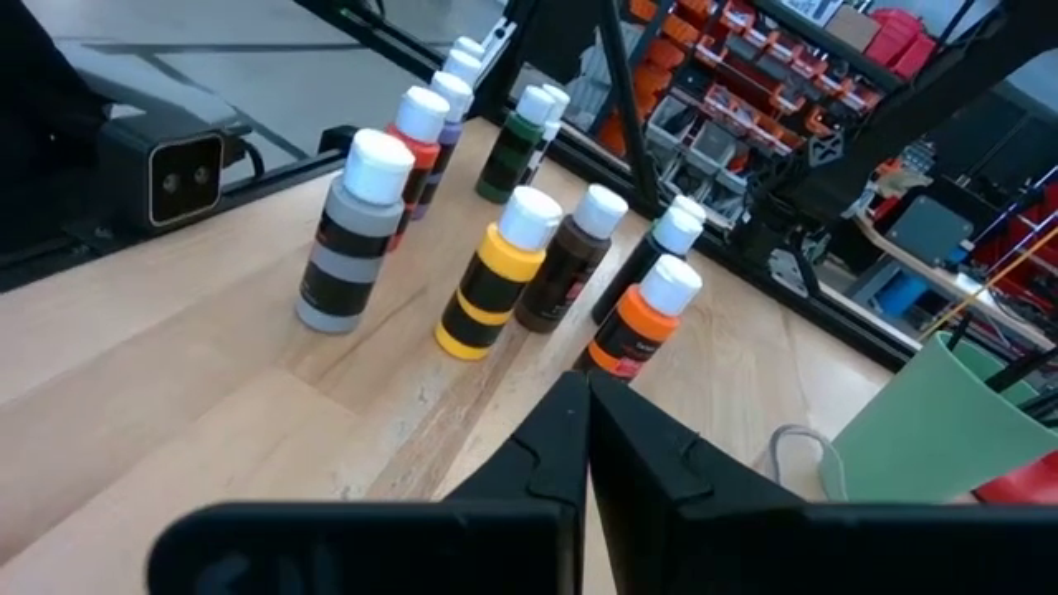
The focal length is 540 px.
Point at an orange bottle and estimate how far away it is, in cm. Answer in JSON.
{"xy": [640, 323], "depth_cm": 28.4}
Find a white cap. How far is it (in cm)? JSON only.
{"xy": [531, 217], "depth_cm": 25.6}
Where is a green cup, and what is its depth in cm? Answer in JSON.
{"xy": [943, 432], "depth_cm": 31.2}
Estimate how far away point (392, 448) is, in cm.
23.6
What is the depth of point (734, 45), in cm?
202.5
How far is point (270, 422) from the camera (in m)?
0.218
